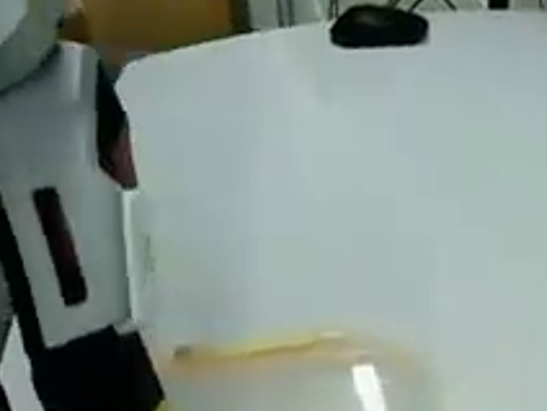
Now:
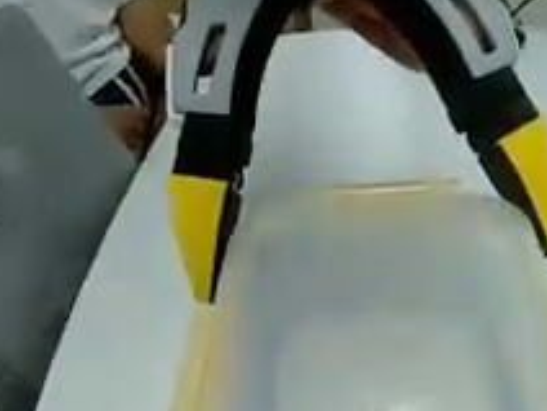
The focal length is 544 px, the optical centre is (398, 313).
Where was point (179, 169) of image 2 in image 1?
moved
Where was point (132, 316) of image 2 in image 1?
hidden
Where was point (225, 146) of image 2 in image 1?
moved
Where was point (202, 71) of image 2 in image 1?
moved
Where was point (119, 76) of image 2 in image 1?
hidden
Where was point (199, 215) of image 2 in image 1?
moved
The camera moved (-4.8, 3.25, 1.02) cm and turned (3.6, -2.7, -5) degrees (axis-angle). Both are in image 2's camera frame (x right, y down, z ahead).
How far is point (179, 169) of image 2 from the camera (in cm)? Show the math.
Match in image 1: it moved, so can't triangulate
Depth by eye ≈ 17.6 cm
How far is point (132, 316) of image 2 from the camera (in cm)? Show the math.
Match in image 1: hidden, so can't triangulate
Depth by eye ≈ 25.8 cm
